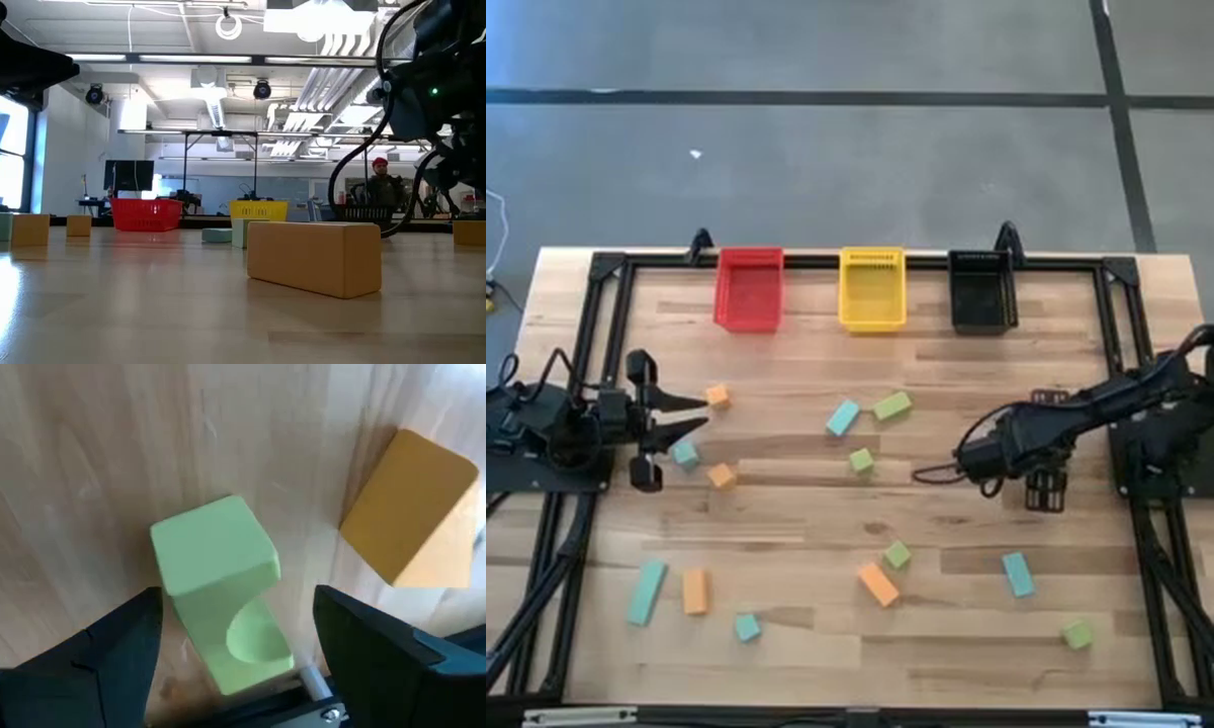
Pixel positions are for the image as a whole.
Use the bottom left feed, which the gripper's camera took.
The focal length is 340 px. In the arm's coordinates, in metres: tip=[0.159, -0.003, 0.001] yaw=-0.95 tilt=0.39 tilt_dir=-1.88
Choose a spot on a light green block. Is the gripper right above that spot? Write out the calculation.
Light green block: at (217, 567)
Where the gripper would land: (231, 574)
Gap right in the image ≈ -0.012 m
Gap up in the image ≈ 0.026 m
Image right, in the arm's axes = (cos(yaw), sin(yaw)) = (cos(-0.95), sin(-0.95)) = (0.582, -0.813)
Image up, in the arm's axes = (-sin(yaw), cos(yaw)) = (0.813, 0.582)
Move = gap right × image right + gap up × image up = -0.012 × (0.582, -0.813) + 0.026 × (0.813, 0.582) = (0.014, 0.025) m
Goal = tip + move = (0.159, -0.003) + (0.014, 0.025) = (0.173, 0.022) m
Distance to move = √(0.014² + 0.025²) = 0.029 m
Lined up (within 0.02 m)? 0.029 ≥ 0.02, so no
